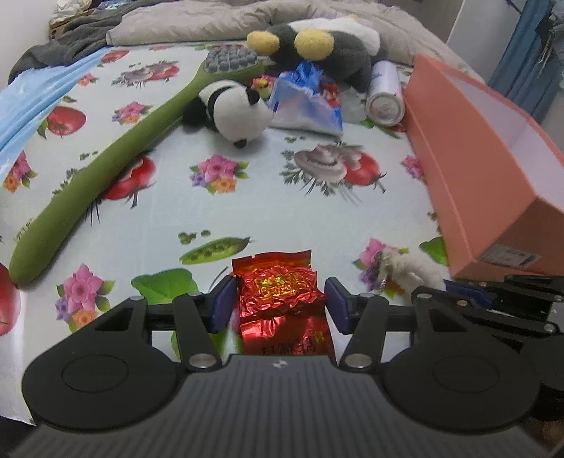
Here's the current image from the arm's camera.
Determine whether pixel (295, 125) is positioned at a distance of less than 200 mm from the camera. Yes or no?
no

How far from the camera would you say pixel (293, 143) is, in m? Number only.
0.293

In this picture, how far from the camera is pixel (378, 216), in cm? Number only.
24.5

